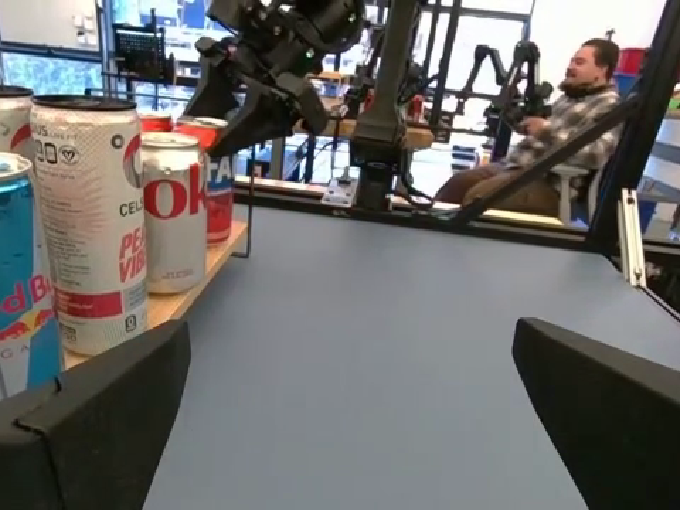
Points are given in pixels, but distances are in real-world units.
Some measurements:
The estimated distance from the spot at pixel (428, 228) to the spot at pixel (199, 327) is 480 millimeters.
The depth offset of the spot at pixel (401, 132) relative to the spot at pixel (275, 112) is 294 millimeters.
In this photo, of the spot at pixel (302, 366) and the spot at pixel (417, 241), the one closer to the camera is the spot at pixel (302, 366).
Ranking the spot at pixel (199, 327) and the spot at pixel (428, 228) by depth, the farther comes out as the spot at pixel (428, 228).
